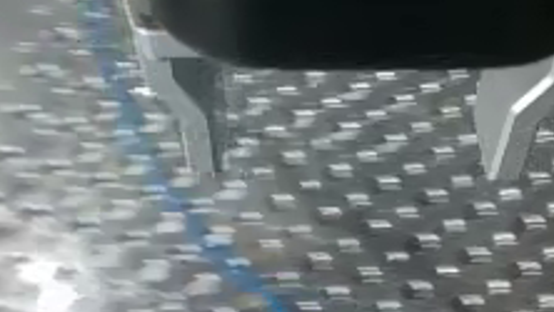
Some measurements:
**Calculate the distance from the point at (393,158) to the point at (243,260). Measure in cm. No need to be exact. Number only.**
8

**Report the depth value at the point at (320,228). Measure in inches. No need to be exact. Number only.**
12

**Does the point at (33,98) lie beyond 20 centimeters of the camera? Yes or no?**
yes

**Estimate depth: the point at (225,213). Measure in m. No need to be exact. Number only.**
0.31

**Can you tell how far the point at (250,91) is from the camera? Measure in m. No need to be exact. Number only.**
0.33

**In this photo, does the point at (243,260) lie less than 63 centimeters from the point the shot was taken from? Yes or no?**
yes

